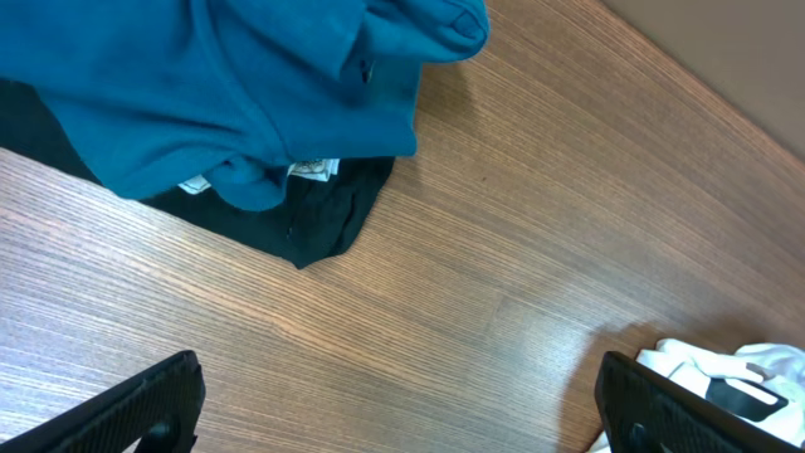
the black garment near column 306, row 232 side relative to gripper (left/right) ... left
range to the black garment ... 27 centimetres
